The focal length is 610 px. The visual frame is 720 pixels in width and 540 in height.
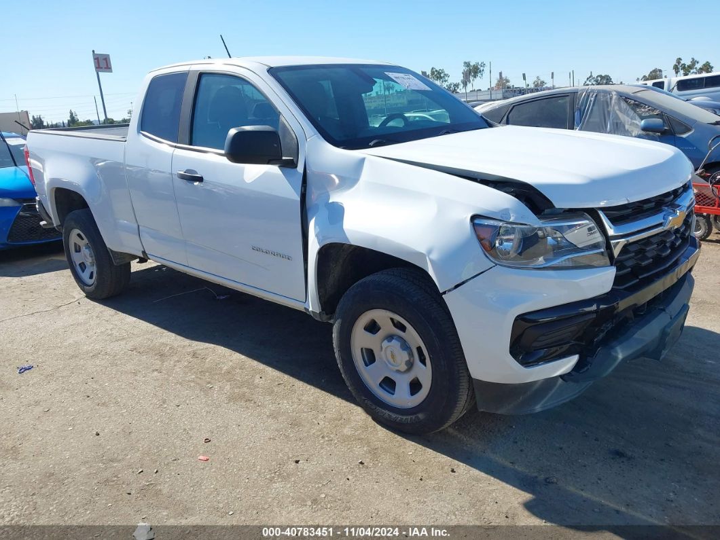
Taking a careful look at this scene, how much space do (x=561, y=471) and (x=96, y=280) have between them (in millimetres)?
4227

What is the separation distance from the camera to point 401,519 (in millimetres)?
2576

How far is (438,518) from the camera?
2572mm

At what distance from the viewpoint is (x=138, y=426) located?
3.42 metres

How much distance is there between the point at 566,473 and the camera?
2.82 meters

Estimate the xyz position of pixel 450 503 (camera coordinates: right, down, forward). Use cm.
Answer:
(39, 102, 266)

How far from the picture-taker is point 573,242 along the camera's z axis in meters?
2.59

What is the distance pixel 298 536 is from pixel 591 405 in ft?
5.88

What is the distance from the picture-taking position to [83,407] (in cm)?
367

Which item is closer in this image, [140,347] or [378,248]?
[378,248]

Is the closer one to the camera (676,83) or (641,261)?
(641,261)

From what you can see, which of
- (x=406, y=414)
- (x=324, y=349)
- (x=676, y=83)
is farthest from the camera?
(x=676, y=83)

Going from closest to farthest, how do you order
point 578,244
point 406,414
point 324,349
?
point 578,244, point 406,414, point 324,349

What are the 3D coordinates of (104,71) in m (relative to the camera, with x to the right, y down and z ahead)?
(-6.98, -5.41, 16.70)

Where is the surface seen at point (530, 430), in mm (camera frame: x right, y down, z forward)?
(890, 839, 3203)

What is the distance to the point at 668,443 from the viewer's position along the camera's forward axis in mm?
2996

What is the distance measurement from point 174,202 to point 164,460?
1787 mm

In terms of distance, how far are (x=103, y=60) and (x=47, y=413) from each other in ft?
51.1

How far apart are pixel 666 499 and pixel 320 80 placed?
2913 millimetres

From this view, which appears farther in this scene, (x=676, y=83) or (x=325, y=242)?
(x=676, y=83)

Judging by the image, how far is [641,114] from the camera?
670 centimetres

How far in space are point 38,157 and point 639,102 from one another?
20.2 feet

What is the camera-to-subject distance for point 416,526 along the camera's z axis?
253cm
